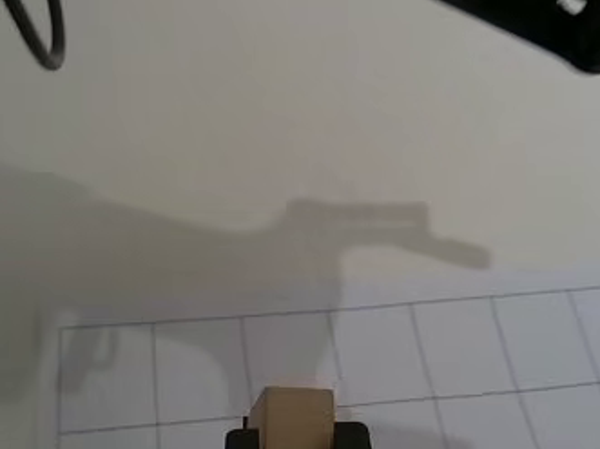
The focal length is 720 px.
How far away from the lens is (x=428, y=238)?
292mm

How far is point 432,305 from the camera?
0.275 metres

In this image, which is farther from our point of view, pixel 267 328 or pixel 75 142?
pixel 75 142

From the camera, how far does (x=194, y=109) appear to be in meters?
0.325

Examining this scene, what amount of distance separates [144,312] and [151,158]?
0.075 meters

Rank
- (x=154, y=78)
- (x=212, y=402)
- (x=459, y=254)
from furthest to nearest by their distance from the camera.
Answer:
(x=154, y=78), (x=459, y=254), (x=212, y=402)

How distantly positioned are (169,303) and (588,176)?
185 millimetres

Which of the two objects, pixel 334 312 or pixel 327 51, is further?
pixel 327 51

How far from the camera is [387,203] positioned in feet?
0.989

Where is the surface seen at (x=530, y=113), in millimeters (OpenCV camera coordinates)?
(105, -50, 331)

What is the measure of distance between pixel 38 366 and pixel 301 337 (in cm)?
9.5

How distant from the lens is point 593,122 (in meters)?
0.328

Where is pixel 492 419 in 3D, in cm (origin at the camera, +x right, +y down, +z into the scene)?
(6.8, 6.9, 25.0)

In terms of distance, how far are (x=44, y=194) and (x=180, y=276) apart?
7.0cm

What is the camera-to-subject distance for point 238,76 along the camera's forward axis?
13.34 inches

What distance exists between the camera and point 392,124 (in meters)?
0.326

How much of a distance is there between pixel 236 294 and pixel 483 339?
0.094 m

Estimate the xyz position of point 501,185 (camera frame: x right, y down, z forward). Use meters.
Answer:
(0.085, -0.016, 0.308)

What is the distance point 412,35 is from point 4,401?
24.9cm

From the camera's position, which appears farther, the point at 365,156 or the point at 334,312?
the point at 365,156

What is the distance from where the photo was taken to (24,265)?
27.2 cm

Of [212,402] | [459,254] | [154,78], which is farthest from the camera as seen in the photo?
[154,78]

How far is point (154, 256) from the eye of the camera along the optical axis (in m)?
0.279
